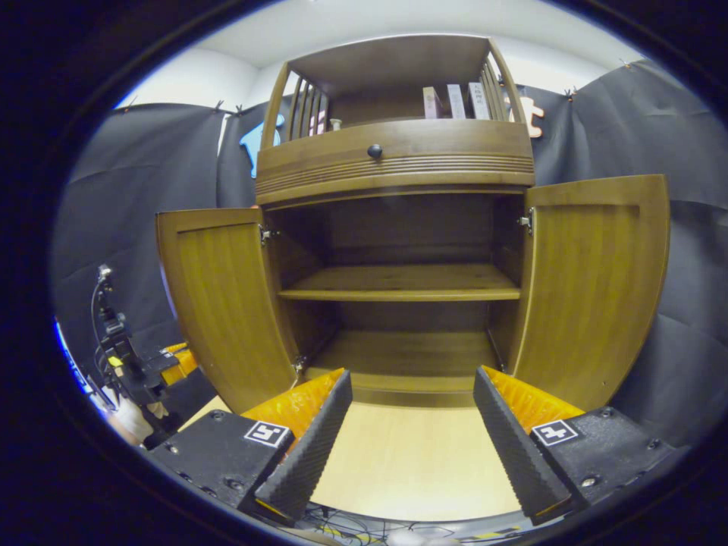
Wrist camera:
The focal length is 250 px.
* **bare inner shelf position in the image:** (401, 284)
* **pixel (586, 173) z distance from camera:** 65 cm
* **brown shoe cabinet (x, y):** (393, 159)
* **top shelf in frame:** 1
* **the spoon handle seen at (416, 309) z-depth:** Not in the image
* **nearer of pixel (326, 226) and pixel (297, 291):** Pixel (297, 291)
